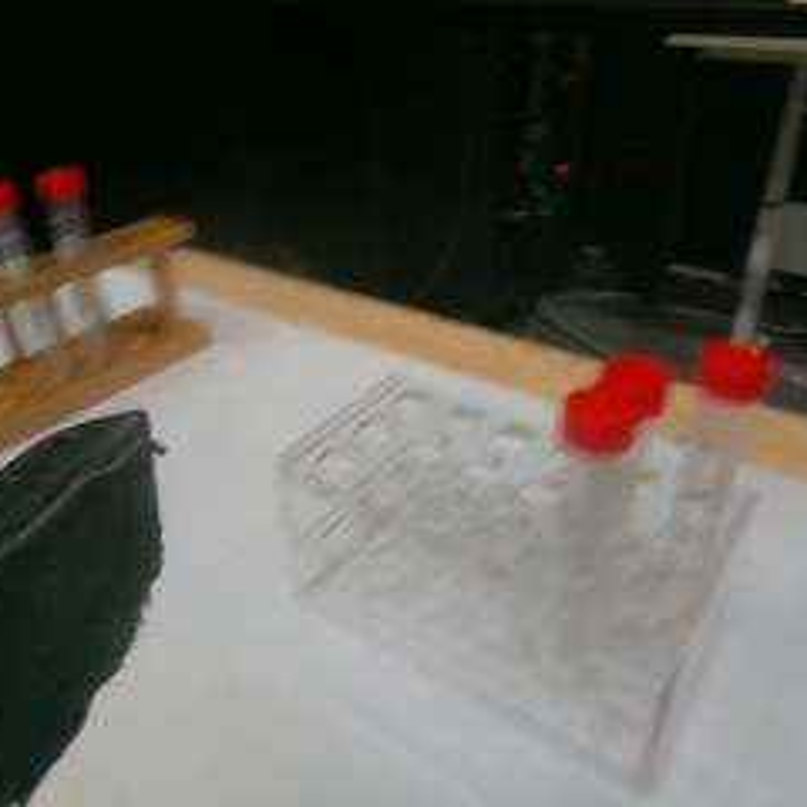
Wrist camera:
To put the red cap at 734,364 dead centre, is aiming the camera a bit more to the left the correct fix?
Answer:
no
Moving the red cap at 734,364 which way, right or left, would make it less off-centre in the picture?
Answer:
left
